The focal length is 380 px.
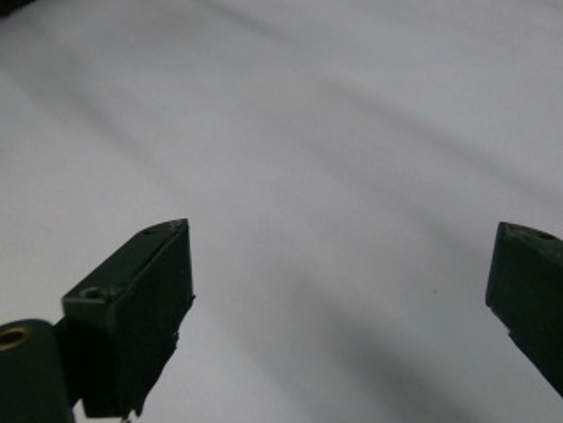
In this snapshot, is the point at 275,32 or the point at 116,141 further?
the point at 275,32

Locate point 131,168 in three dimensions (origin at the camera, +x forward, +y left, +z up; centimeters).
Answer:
(22.2, 8.5, 2.5)

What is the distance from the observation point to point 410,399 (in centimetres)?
14.1

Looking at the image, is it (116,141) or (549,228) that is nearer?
(549,228)

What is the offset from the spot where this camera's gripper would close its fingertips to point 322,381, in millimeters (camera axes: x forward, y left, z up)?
(37, -2, -58)

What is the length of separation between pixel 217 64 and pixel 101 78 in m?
0.082

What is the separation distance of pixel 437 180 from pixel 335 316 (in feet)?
0.279

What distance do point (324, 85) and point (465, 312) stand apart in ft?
0.494

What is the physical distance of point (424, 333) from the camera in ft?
0.497

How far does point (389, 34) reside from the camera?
9.75 inches

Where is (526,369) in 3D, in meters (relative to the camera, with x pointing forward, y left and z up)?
(0.139, -0.093, -0.060)

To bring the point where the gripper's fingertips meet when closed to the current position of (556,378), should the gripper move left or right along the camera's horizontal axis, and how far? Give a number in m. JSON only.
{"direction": "right", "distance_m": 0.040}

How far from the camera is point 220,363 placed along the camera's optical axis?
0.159m

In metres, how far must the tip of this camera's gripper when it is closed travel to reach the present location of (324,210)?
0.077

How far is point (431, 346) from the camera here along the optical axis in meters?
0.149

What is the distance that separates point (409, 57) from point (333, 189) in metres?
0.108

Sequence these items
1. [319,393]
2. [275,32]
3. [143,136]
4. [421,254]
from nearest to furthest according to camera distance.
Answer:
[319,393], [421,254], [143,136], [275,32]

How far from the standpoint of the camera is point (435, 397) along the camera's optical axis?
13.9 centimetres

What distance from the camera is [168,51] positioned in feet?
0.892

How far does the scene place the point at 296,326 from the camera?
161mm

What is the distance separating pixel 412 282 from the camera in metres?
0.163

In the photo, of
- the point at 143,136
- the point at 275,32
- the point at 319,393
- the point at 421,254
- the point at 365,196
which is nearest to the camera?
the point at 319,393

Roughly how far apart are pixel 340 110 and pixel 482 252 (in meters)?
0.110

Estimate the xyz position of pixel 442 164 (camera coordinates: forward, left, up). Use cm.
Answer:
(19.1, -8.2, 2.4)

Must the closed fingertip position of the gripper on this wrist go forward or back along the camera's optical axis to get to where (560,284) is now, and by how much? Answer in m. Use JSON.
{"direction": "back", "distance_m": 0.041}

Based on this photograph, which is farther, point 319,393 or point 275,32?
point 275,32

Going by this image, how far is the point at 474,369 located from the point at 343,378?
0.050 metres
